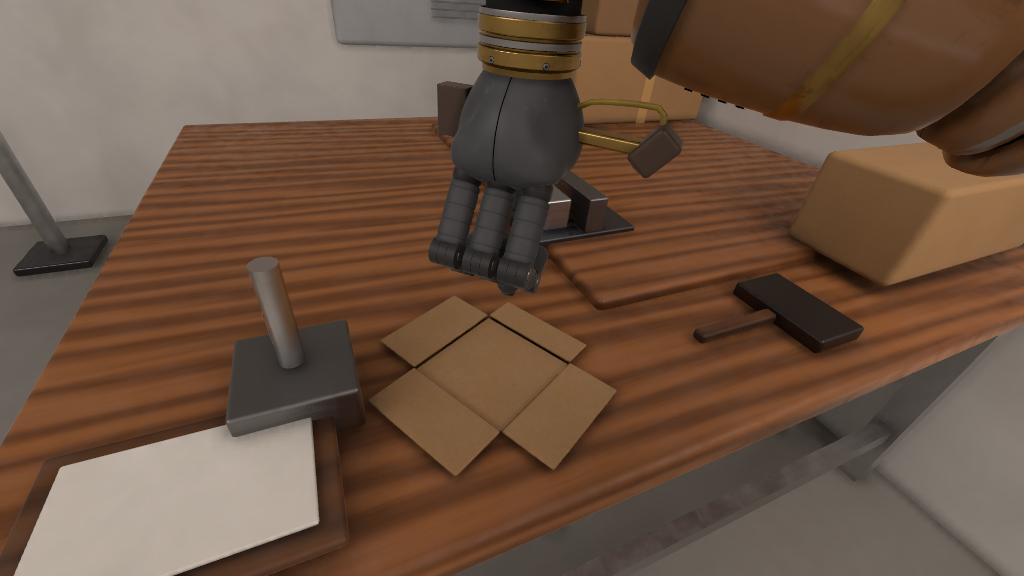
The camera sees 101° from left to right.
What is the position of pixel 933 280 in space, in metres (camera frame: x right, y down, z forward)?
(0.812, -0.014, 0.822)

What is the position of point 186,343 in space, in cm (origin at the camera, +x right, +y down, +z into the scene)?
(-41.8, 7.1, 54.7)

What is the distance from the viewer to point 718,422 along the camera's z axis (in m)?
0.507

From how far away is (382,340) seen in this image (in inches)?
22.18

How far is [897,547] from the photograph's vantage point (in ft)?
3.861

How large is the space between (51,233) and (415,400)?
7.857 feet

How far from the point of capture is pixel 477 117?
0.237m

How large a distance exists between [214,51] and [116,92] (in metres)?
0.488

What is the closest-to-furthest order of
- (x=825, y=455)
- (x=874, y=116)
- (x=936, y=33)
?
(x=936, y=33), (x=874, y=116), (x=825, y=455)

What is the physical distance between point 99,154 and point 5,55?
1.520 feet

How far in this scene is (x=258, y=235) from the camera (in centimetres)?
77.4

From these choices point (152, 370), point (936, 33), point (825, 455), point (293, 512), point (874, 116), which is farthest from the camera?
point (825, 455)

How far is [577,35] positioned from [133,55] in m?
2.696

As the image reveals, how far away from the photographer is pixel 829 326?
634 millimetres

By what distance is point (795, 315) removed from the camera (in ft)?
2.134

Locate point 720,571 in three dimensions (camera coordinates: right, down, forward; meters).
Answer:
(0.535, 0.728, 1.094)

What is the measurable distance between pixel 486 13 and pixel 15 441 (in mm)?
599

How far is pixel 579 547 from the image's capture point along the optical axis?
1116 mm

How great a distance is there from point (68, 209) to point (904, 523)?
373.9 cm

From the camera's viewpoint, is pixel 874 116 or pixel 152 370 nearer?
pixel 874 116

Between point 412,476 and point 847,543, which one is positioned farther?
point 847,543

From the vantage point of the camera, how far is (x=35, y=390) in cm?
47.4
